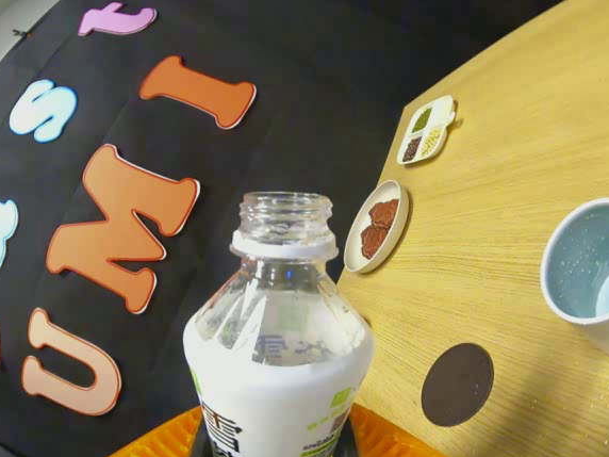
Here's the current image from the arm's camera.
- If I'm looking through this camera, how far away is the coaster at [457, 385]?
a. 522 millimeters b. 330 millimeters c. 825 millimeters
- b.
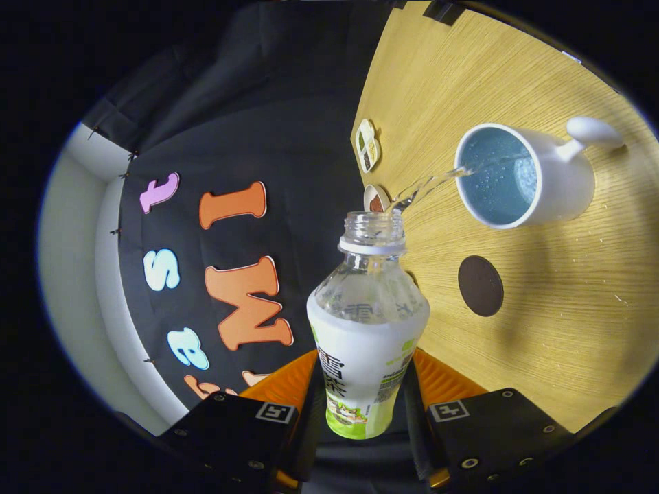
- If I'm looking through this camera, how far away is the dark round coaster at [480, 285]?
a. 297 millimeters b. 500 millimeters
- a.
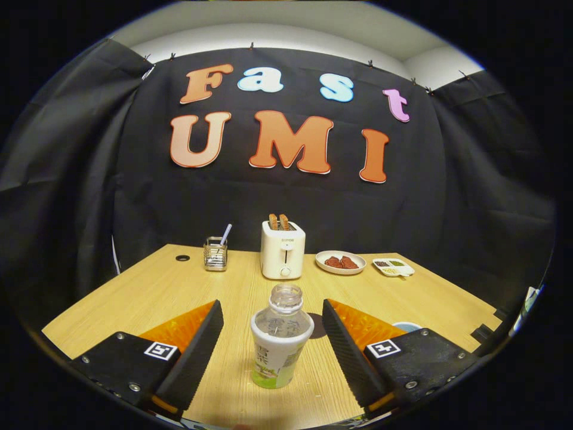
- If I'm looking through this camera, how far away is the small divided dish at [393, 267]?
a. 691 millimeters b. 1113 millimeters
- a.
